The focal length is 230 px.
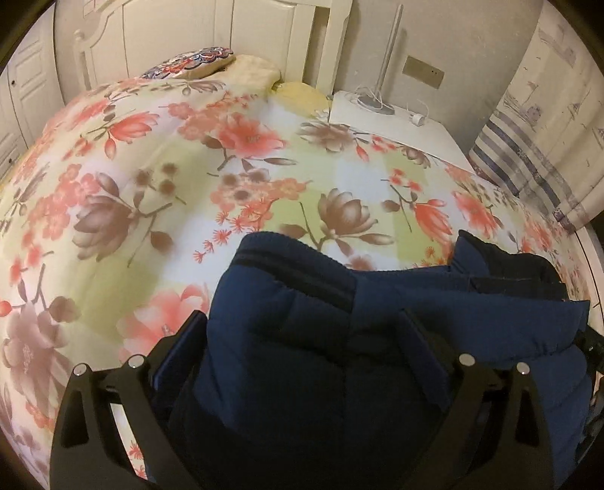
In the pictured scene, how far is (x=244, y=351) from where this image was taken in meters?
0.091

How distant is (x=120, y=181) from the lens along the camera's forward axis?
135 mm

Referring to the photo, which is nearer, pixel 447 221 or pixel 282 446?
pixel 282 446

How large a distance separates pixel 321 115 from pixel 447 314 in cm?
69.0

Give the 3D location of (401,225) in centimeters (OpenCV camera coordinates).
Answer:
(8.9, -2.0, 19.4)

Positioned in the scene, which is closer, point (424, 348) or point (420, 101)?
point (424, 348)

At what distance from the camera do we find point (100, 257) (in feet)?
0.366

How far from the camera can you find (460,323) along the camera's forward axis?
0.315 ft

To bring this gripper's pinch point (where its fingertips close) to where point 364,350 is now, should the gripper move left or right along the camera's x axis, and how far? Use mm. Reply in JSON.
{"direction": "right", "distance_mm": 29}

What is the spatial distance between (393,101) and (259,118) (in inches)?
32.76

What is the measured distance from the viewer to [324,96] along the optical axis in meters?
0.722

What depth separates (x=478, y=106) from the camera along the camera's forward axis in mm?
669

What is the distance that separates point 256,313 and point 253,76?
0.769 m

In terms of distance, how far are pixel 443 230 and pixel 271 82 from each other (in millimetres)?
751

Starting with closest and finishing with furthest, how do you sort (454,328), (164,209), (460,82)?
(454,328)
(164,209)
(460,82)

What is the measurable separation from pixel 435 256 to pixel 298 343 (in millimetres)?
150

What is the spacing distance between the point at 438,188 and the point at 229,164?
0.772 ft

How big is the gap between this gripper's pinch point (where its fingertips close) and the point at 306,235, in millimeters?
62

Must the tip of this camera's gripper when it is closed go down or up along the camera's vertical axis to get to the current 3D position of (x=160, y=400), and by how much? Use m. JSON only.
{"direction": "down", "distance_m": 0.017}

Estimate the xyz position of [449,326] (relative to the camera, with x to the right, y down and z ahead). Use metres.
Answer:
(0.075, 0.040, 0.096)

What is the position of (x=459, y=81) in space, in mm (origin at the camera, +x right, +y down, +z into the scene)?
(666, -703, 615)

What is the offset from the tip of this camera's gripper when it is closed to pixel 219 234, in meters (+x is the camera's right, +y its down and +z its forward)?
(-0.060, -0.045, 0.034)

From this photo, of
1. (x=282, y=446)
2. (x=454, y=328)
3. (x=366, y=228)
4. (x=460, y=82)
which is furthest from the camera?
(x=460, y=82)

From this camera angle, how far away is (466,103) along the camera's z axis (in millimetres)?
681

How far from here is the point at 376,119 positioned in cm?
65.7

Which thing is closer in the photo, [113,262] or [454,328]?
[454,328]

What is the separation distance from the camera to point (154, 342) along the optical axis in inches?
4.52
